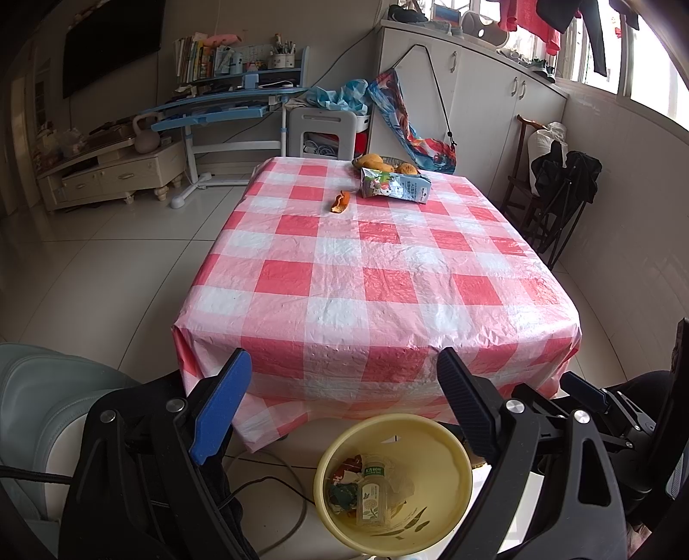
Locate the carton with one point.
<393, 186>
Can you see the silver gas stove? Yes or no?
No
Let me know the depth of the peel. In metres, please.
0.399
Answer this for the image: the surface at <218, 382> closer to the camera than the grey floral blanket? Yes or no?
Can't see any grey floral blanket
What's the length of the vector from the yellow bin at <452, 469> to the surface at <226, 153>? In metres, please.
1.813
What's the depth of the surface at <473, 440> in this frame? In metres, please.
0.071
